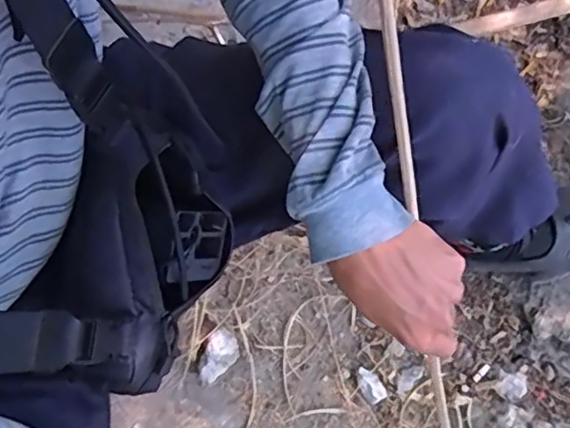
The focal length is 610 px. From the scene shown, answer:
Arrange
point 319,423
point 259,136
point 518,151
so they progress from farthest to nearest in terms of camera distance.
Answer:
point 319,423
point 259,136
point 518,151

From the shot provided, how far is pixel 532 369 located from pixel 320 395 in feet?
1.04

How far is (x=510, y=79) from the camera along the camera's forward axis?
0.47 m

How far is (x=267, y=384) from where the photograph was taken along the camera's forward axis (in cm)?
92.1

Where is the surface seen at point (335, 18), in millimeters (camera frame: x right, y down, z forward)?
(36, -138, 430)

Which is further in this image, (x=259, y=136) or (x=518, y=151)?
(x=259, y=136)

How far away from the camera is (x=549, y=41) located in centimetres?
112.1

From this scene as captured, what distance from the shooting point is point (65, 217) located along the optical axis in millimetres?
508

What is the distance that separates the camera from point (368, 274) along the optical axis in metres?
0.42

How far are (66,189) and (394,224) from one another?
266 millimetres

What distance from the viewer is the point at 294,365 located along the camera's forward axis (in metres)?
0.93

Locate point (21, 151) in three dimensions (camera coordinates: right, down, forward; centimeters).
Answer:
(-20.3, -4.8, 46.9)

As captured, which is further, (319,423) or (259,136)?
(319,423)

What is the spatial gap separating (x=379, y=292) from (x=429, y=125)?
0.470ft

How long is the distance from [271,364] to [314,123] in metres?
0.59

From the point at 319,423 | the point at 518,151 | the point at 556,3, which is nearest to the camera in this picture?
the point at 518,151

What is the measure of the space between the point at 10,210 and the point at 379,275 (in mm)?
296

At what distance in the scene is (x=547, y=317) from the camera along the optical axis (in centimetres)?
89.6

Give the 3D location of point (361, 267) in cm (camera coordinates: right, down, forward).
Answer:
(5.2, 3.7, 41.8)

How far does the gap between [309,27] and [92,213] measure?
0.22 metres

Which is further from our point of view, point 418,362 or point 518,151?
point 418,362

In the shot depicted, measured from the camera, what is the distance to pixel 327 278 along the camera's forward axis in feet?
3.14

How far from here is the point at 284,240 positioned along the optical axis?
0.96 m
